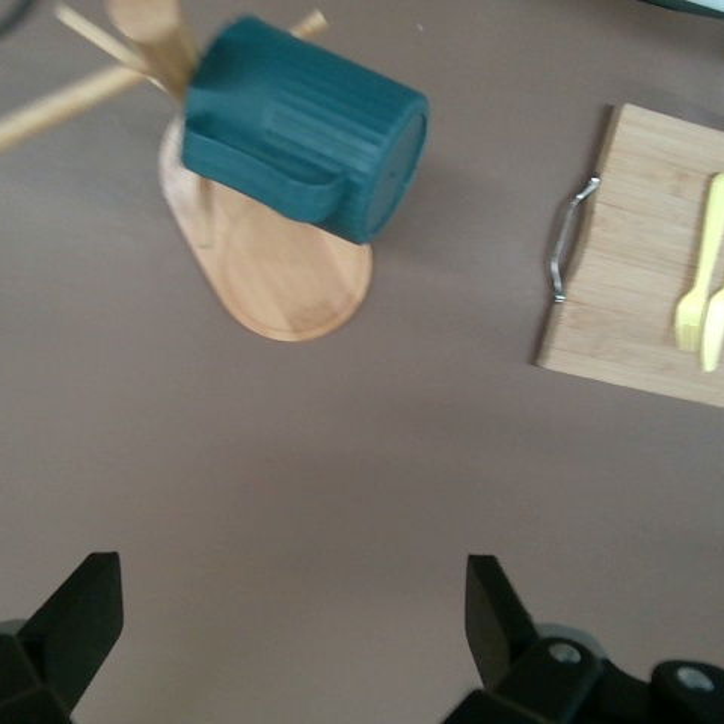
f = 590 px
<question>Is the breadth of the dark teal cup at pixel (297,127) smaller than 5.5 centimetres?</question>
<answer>No</answer>
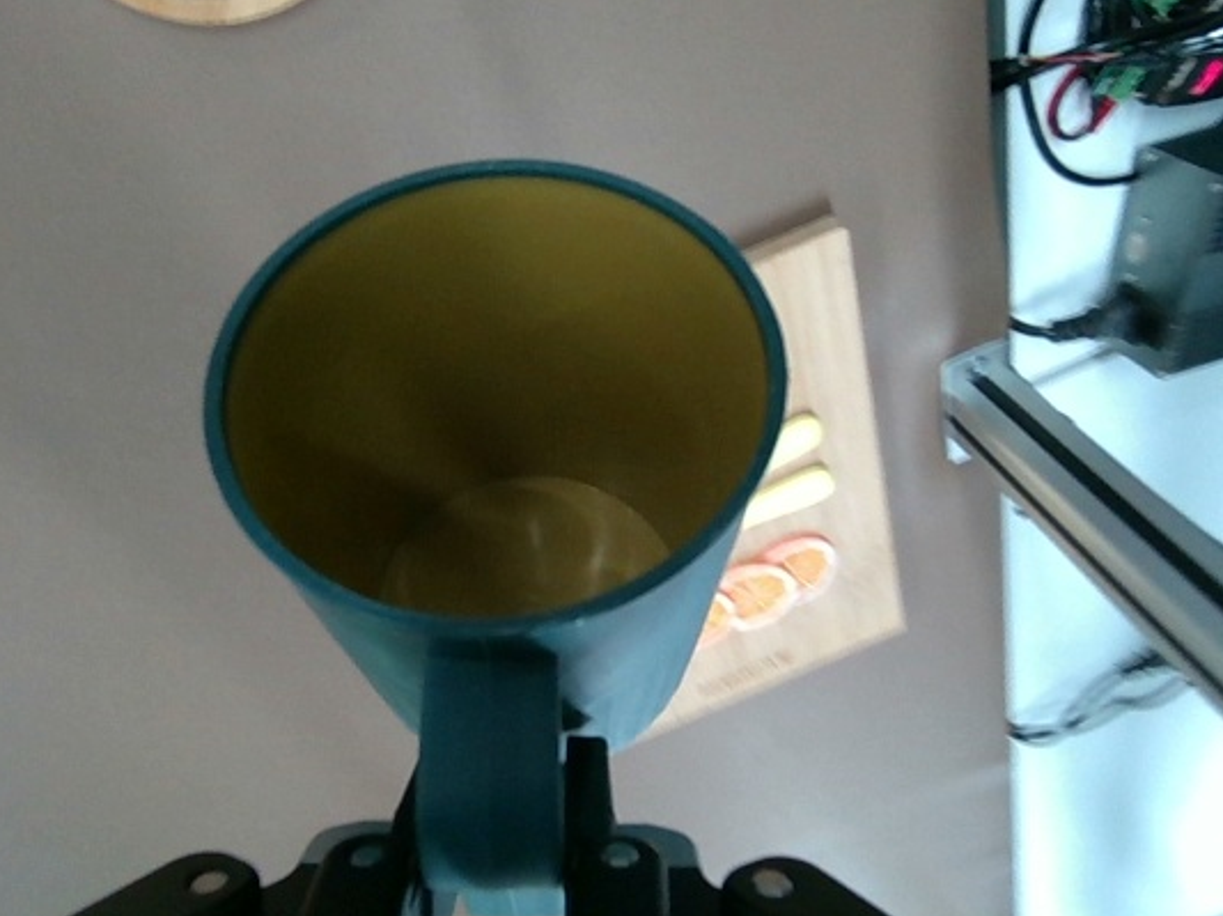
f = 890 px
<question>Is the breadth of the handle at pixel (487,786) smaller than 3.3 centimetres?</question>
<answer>Yes</answer>
